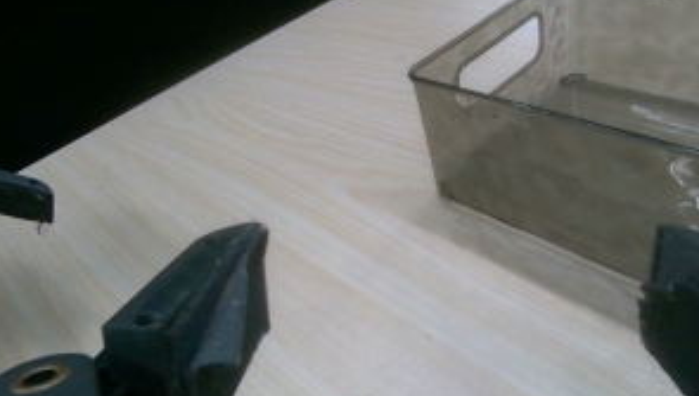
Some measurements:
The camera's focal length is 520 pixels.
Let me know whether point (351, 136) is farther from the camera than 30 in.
No.
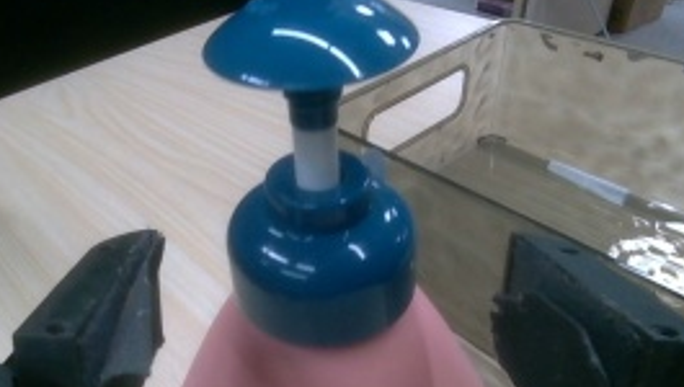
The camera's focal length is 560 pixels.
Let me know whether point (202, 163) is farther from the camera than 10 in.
Yes.
